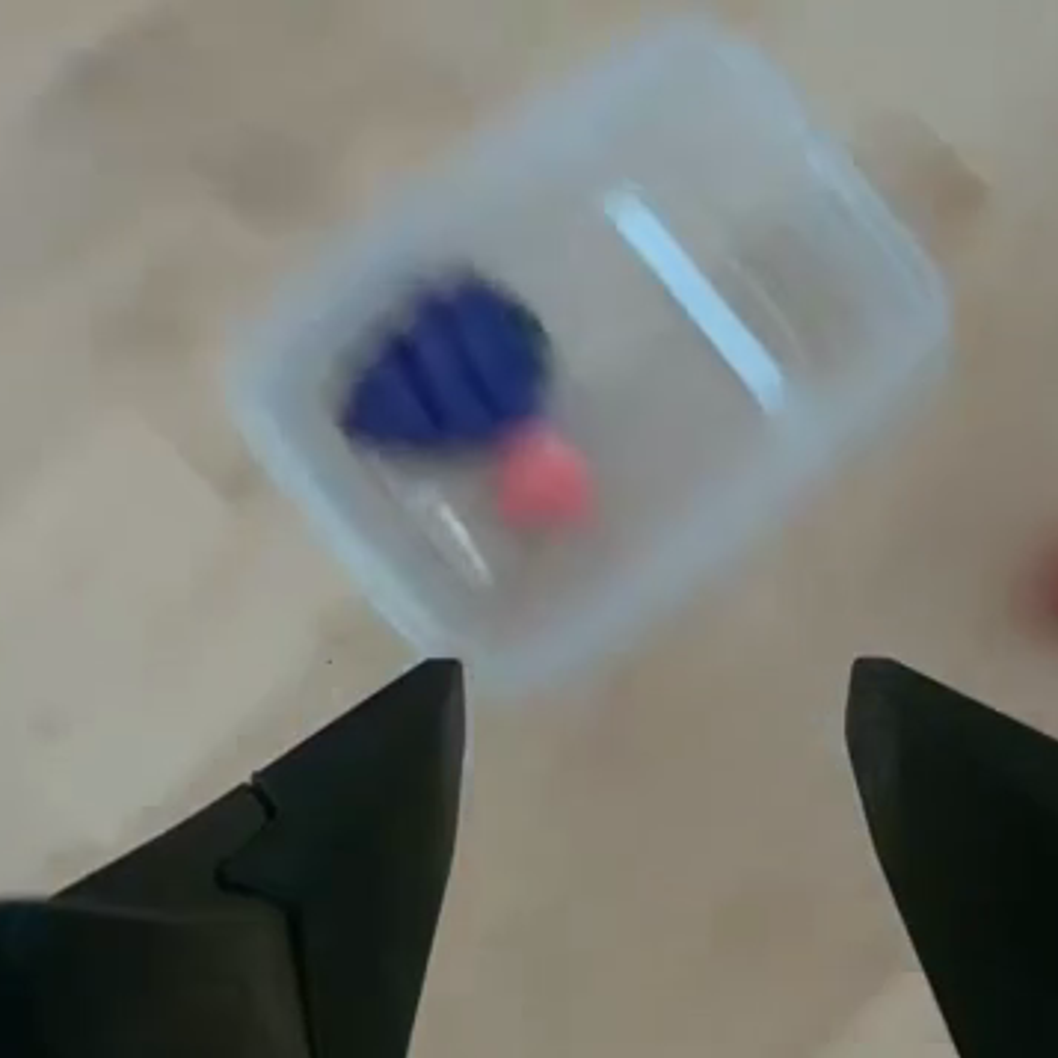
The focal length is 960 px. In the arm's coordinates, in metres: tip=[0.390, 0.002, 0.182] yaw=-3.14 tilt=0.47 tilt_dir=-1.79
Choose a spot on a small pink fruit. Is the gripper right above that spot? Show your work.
Small pink fruit: pixel (546, 493)
Where the gripper would land: (546, 668)
Gap right in the image ≈ -0.002 m
Gap up in the image ≈ 0.051 m
Image right, in the arm's axes = (cos(yaw), sin(yaw)) = (cos(-3.14), sin(-3.14)) = (-1.000, -0.002)
Image up, in the arm's axes = (-sin(yaw), cos(yaw)) = (0.002, -1.000)
Move = gap right * image right + gap up * image up = -0.002 * (-1.000, -0.002) + 0.051 * (0.002, -1.000) = (0.002, -0.051) m
Target = tip + move = (0.390, 0.002) + (0.002, -0.051) = (0.392, -0.049) m
Length of the move = sqrt(0.002^2 + (-0.051)^2) = 0.051 m
Lined up (within 0.02 m)? 0.051 >= 0.02, so no
